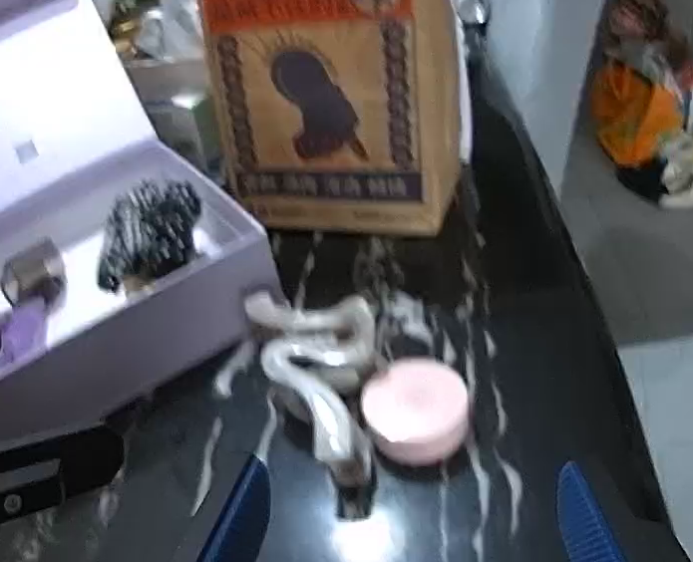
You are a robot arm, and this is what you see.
Looking through the camera, pixel [596, 201] is about 1.732 meters away.
The vector from pixel [187, 557] to pixel [596, 201] has a length of 1.843 meters.
Depth-wise, of pixel [187, 557] and pixel [40, 147], the nearer is pixel [187, 557].
Out of pixel [161, 11] and pixel [598, 251], closest to the camera is pixel [161, 11].
